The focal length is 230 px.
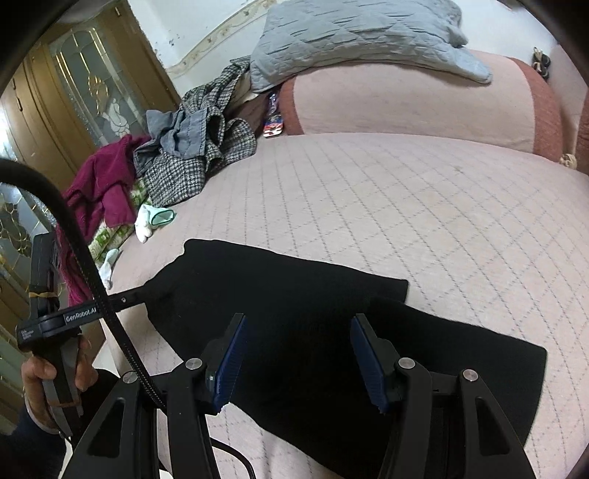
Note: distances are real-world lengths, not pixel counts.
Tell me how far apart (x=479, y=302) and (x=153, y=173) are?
761 mm

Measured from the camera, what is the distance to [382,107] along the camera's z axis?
41.6cm

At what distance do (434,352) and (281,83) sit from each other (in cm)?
78.0

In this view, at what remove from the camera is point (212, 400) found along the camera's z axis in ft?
0.199

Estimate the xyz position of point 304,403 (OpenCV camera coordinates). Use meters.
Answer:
(0.007, 0.108, 0.146)

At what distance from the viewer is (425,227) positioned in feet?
0.753

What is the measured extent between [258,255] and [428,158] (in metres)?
0.327

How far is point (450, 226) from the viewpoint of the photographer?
21.6 cm

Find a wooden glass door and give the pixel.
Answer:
(74, 96)

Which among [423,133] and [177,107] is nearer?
[423,133]

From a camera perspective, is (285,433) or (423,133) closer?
(285,433)

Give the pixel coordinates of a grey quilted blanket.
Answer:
(353, 41)

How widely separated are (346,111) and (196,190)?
1.431ft

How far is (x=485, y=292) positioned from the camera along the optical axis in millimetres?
155

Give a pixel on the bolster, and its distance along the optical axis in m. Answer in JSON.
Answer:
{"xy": [405, 107], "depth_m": 0.382}

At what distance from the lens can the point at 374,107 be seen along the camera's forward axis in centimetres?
42.9

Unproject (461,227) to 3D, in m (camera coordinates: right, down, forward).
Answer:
(0.192, -0.037, 0.208)

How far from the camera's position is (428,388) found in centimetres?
5.7

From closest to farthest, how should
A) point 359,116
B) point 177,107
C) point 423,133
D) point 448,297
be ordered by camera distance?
point 448,297 → point 423,133 → point 359,116 → point 177,107

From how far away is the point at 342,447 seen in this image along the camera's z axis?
0.115 metres
